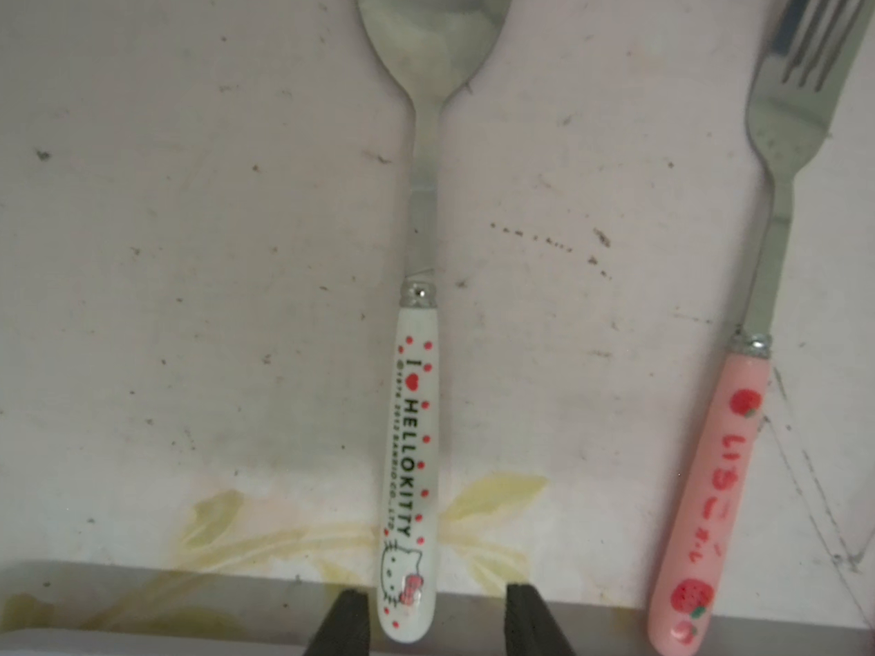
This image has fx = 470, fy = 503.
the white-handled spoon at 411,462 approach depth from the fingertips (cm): 2.8
